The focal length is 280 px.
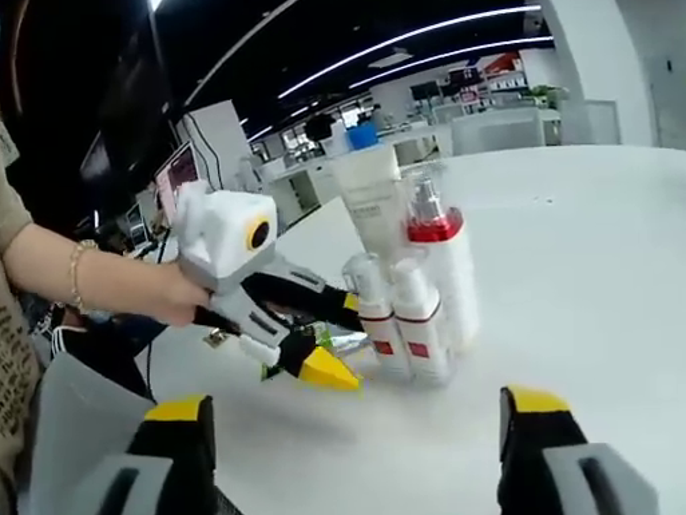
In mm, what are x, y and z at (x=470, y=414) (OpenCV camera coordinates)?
(96, 118, 174)

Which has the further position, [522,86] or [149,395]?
[522,86]

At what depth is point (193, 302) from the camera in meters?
0.209

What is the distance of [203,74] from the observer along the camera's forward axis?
297.9 centimetres

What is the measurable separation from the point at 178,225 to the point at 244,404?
8.24 inches

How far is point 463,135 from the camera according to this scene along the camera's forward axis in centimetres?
105.4

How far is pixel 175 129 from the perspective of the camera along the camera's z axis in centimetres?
68.2

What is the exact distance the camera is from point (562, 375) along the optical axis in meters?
0.159

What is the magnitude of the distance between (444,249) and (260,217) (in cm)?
13.4

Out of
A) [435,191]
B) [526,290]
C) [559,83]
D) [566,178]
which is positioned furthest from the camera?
[559,83]

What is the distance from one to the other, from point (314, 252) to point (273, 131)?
5368 mm

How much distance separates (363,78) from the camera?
4.790 meters

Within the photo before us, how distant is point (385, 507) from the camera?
5.16 inches

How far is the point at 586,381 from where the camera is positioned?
0.140 m

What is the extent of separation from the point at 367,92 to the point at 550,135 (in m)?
4.367

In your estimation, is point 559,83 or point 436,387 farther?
point 559,83

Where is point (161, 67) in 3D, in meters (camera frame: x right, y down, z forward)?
(-0.387, -0.404, 0.396)

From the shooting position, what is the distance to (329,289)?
0.251 metres

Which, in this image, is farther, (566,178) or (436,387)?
(566,178)

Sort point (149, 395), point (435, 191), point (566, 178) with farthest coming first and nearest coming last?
1. point (566, 178)
2. point (149, 395)
3. point (435, 191)

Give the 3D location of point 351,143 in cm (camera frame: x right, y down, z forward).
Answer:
(7.7, -122.8, 286.4)

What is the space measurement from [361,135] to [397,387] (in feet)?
9.610

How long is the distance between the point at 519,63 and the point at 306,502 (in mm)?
6128
